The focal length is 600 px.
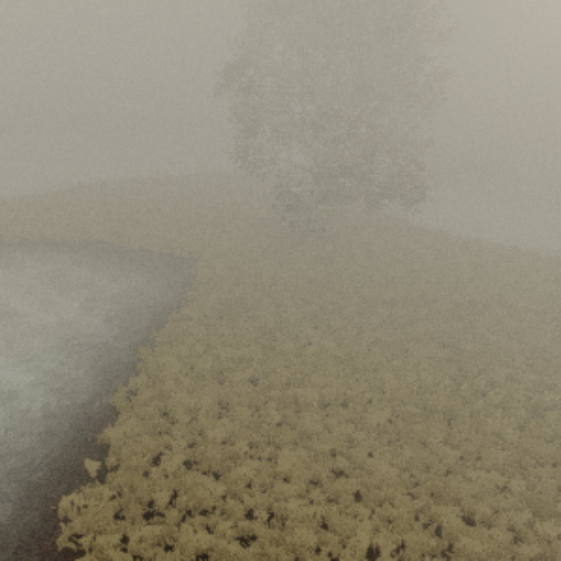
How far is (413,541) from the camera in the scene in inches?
581

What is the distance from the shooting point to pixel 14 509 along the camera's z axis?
13785 mm

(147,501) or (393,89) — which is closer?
(147,501)

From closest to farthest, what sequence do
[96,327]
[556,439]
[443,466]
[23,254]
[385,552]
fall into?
[385,552], [443,466], [556,439], [96,327], [23,254]

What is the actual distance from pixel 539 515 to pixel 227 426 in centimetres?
834

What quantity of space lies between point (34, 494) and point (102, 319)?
38.3ft

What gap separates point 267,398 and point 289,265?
1359cm

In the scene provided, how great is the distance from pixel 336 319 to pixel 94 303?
11013 millimetres

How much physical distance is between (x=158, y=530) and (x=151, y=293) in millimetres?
16884

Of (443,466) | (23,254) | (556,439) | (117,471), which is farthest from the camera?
(23,254)

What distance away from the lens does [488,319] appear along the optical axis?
29.0 m

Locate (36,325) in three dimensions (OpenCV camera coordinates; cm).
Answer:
(-1044, 191, 2408)

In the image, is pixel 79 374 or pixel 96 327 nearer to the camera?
pixel 79 374

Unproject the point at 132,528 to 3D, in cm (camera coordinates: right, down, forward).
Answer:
(-357, 595, 1358)

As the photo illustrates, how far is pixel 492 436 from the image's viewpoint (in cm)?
1987

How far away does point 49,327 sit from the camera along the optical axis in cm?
2405

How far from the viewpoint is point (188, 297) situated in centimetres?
2892
